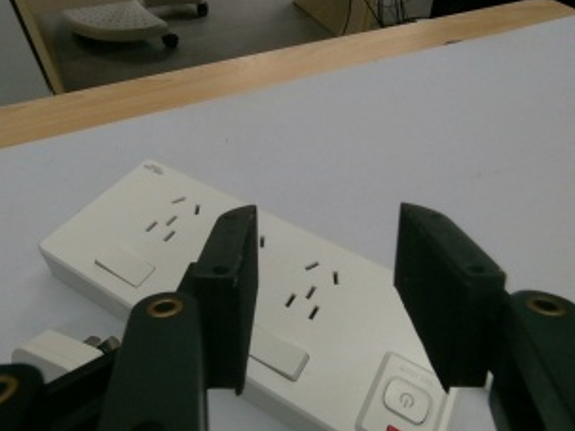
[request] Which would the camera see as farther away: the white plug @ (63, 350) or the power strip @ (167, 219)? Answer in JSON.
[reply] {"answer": "power strip"}
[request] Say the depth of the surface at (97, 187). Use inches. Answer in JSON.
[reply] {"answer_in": 11.0}
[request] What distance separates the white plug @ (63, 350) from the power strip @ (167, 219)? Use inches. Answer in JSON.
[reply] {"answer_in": 3.4}
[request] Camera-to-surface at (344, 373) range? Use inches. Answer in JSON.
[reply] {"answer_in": 7.0}
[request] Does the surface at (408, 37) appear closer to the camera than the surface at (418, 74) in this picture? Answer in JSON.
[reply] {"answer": false}
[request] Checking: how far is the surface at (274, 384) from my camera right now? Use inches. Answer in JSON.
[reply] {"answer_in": 6.8}
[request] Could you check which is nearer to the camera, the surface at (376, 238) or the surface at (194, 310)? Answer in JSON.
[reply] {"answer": "surface at (194, 310)"}
